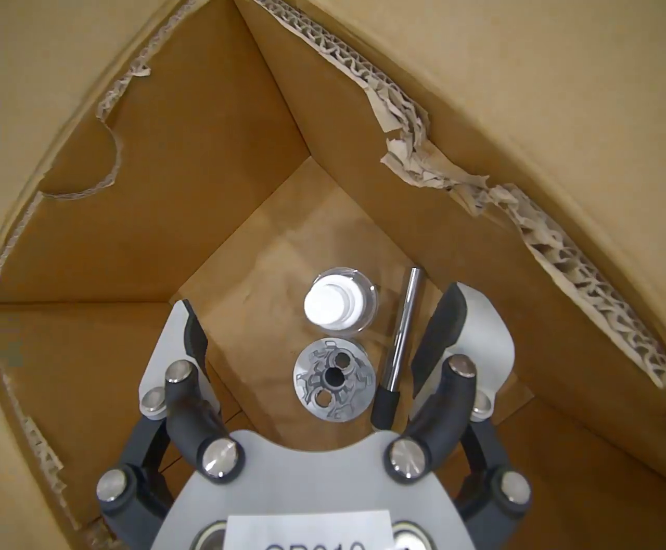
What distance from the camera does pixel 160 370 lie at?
0.278 ft

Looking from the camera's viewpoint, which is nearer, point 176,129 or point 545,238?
point 545,238

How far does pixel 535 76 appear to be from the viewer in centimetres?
6.7

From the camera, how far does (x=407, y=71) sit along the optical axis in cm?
7.8

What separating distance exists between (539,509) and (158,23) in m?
0.31

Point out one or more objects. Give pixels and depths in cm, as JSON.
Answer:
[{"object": "black-handled steel rod", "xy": [402, 323], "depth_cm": 20.5}, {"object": "grey metal disc", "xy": [334, 386], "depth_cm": 17.2}]

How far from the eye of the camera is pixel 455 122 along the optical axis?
0.08 metres

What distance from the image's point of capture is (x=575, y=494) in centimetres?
11.5

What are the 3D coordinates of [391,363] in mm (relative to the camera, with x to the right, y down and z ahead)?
(56, 76, 205)

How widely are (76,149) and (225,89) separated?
0.269 feet

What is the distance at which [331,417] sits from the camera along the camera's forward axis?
0.560ft

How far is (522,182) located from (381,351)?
17.7 cm

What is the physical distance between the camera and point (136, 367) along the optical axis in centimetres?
19.1

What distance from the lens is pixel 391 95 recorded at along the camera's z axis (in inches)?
3.17

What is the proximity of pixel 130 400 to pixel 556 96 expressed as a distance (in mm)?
264

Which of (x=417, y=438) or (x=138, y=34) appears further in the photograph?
(x=138, y=34)

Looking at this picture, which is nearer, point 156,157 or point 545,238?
point 545,238

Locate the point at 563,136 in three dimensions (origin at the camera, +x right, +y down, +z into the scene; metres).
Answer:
(0.068, -0.038, 0.065)
